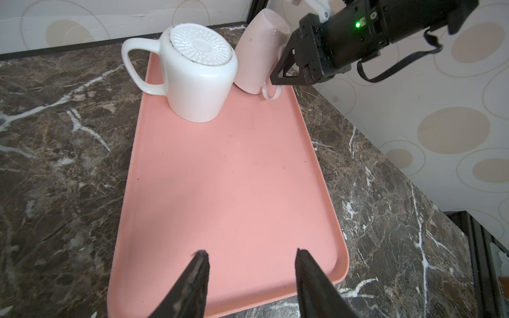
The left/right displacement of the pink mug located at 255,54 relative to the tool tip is 0.4 inches right.
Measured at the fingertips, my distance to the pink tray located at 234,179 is 6.1 inches.
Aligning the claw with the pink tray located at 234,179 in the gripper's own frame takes 0.9 inches left and 1.8 inches down.
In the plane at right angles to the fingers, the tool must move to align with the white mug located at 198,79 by 2.3 inches left and 2.9 inches up.
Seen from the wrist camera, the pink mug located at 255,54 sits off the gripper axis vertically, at 3.9 inches up.
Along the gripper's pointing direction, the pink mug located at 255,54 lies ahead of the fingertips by 10.0 inches.
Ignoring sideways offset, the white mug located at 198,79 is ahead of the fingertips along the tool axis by 6.1 inches.
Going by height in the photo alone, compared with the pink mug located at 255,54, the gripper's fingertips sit lower.
